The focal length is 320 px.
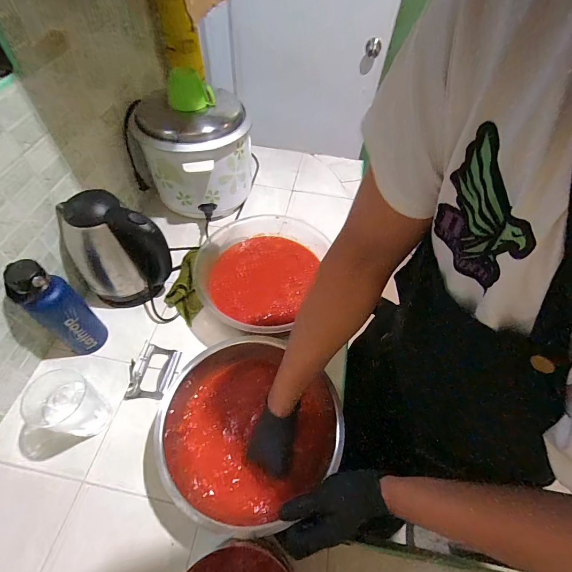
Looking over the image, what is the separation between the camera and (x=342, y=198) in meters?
0.938

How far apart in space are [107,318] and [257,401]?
37.7cm

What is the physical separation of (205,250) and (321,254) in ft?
0.862

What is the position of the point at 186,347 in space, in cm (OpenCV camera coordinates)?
(-20.2, 12.4, 64.8)

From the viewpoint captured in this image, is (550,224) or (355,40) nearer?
(550,224)

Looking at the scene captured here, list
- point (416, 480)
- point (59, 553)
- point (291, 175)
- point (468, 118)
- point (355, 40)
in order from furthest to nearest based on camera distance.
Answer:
point (355, 40) → point (291, 175) → point (59, 553) → point (416, 480) → point (468, 118)

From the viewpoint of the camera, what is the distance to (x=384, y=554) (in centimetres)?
47.5

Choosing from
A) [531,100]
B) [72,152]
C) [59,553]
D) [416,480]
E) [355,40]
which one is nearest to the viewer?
[531,100]

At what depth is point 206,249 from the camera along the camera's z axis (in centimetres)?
71.6

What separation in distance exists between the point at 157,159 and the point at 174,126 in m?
0.184

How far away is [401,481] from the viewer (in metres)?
0.420

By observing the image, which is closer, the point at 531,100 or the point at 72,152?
the point at 531,100

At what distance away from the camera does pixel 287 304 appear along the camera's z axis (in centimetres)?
65.4

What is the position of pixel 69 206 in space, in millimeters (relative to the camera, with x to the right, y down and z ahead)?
(-397, -146, 587)

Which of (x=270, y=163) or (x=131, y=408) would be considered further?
(x=270, y=163)

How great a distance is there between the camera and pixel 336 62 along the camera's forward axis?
1298 millimetres

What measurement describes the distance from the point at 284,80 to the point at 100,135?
850 millimetres

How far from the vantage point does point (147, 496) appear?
1.675 feet

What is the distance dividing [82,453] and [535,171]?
0.694 metres

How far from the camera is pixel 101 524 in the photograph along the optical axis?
1.597 ft

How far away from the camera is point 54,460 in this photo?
0.531m

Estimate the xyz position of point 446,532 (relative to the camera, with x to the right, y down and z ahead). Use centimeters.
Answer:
(18.5, 28.6, 37.1)

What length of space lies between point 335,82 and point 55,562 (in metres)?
1.688
